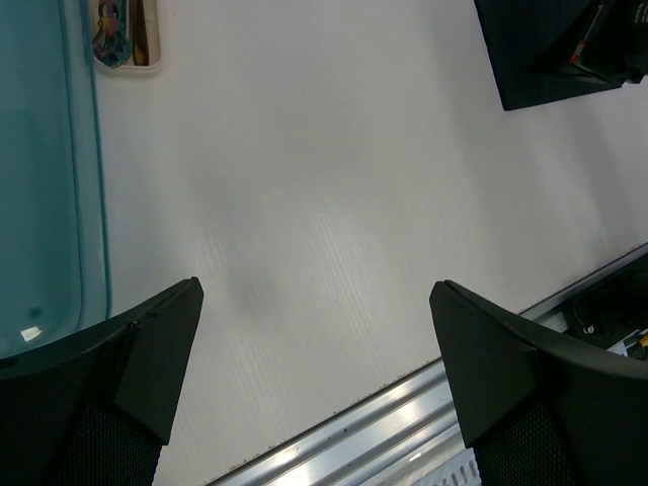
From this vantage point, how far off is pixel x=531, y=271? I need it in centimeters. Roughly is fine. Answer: Close to 43cm.
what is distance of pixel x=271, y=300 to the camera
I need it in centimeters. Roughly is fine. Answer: Close to 33cm.
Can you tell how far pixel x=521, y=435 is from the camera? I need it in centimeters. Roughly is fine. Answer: It's 9cm away.
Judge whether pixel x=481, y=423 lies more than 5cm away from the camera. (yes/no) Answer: Yes.
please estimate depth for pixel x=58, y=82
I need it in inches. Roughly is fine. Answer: 11in or so.
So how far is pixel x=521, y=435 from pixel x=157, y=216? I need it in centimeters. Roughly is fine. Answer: It's about 28cm.
